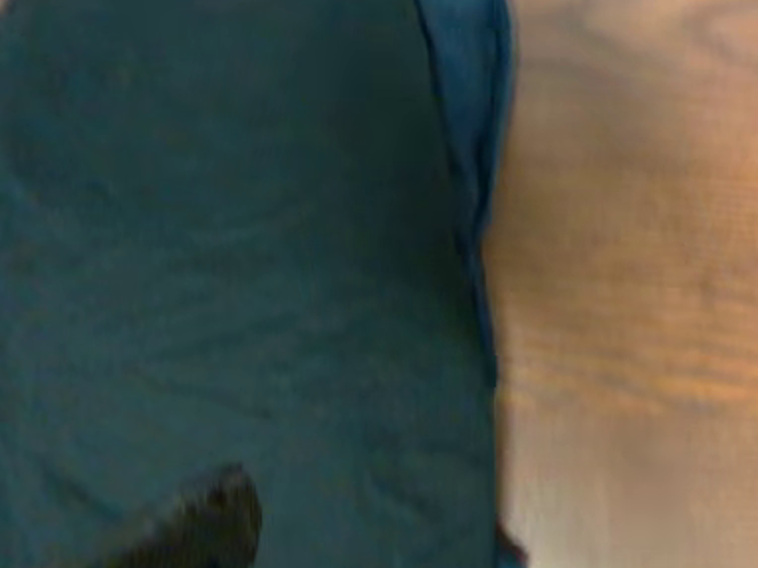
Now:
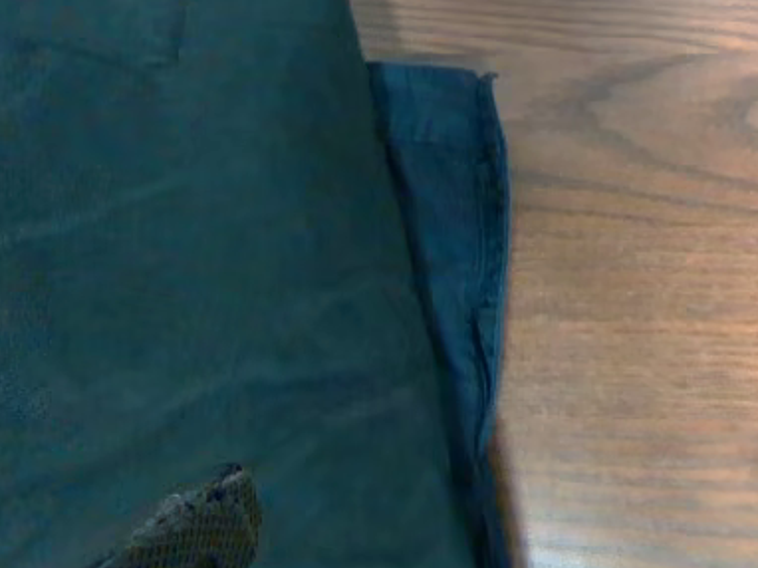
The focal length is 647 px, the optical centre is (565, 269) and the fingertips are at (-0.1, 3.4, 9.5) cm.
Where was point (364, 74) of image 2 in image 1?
out of view
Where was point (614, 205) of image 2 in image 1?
[597, 86]
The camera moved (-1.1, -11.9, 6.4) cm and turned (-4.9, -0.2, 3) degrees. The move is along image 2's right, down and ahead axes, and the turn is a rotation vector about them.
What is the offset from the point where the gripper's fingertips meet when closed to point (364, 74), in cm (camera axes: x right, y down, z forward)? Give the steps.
In image 1: out of view, so can't triangulate
Estimated depth ≈ 28.7 cm
Right of the camera = (x - centre x) · depth / focal length = (364 - 565) · 28.7 / 647 = -8.9 cm
Down from the camera = (y - centre y) · depth / focal length = (74 - 269) · 28.7 / 647 = -8.6 cm
Offset = (right, down, depth) - fingertips = (-8.9, -8.6, 28.7) - (-0.1, 3.4, 9.5) = (-8.8, -12.0, 19.2) cm
Between the fingers? no
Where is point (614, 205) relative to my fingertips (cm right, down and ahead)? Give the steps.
In image 1: (597, 86)
Lens distortion: small
With the camera's turn undone = (597, 86) rotated by (4.9, 0.2, -3) degrees = (589, 23)
Parallax in y = 23 - 205 = -182 px
Pixels from centre = 23 - 269 = -246 px
Depth = (focal length · move down - pixels from centre · move ahead) / parallax = (647 · (-11.9) - (-246) · 6.4) / (-182) = (-7699.3 - (-1574.4)) / (-182) = -6124.9 / (-182) = 33.7 cm
Right of the camera = (x - centre x) · depth / focal length = (614 - 565) · 33.7 / 647 = 2.6 cm
Down from the camera = (y - centre y) · depth / focal length = (205 - 269) · 33.7 / 647 = -3.3 cm
Offset = (right, down, depth) - fingertips = (2.6, -3.3, 33.7) - (-0.1, 3.4, 9.5) = (2.7, -6.7, 24.2) cm
Between the fingers? no
